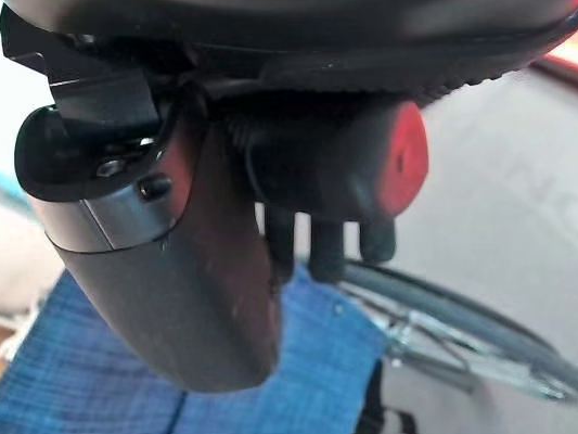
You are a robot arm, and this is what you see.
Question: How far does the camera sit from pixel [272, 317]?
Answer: ~9.6 centimetres

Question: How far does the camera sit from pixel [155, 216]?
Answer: ~5.8 centimetres

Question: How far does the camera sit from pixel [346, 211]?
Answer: ~7.9 centimetres

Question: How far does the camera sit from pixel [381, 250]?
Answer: ~13.1 centimetres

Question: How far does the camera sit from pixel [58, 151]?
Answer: ~5.9 centimetres

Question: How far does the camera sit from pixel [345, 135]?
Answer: ~7.3 centimetres

